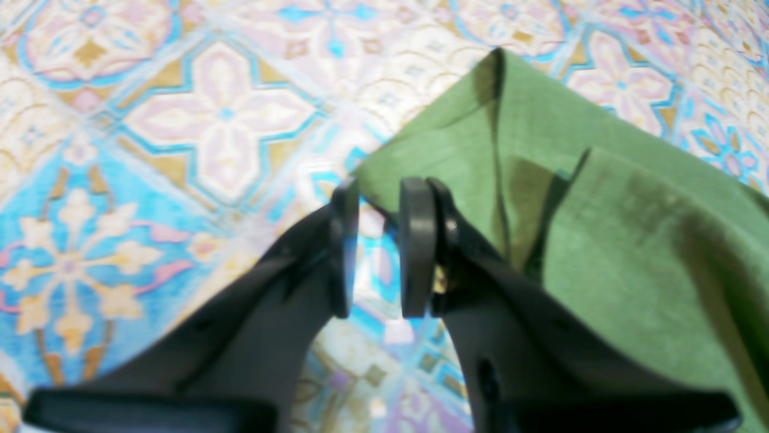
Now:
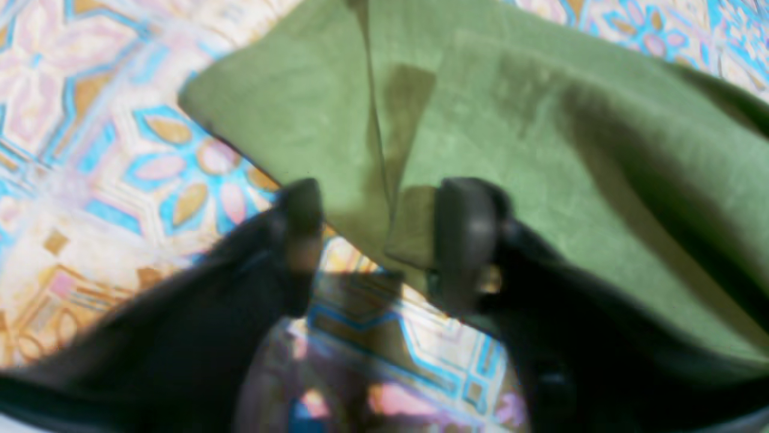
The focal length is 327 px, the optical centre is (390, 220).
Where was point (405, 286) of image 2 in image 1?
hidden
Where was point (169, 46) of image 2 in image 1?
[340, 123]
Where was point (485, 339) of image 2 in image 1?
hidden
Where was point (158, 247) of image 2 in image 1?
hidden
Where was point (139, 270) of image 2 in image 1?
hidden
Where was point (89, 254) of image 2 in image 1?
hidden
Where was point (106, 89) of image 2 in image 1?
[291, 154]
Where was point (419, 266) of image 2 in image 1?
hidden
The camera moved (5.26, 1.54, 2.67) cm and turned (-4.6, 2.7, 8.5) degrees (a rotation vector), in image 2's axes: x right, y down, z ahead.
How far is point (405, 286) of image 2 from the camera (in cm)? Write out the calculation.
In image 1: hidden, so can't triangulate
Estimated depth ≈ 13.2 cm
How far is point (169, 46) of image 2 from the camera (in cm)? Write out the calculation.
In image 1: (340, 123)
Lens distortion: small
Without the rotation = (340, 123) rotated by (4.6, -2.7, -8.5) degrees = (306, 103)
Shift in x = 306 - 169 = 137 px
Pixels from centre = 306 - 390 = -84 px
Depth = (focal length × move right - pixels from centre × move ahead) / shift = (327 × 5.26 - (-84) × 2.67) / 137 = (1720.02 - (-224.28)) / 137 = 1944.3 / 137 = 14.2 cm
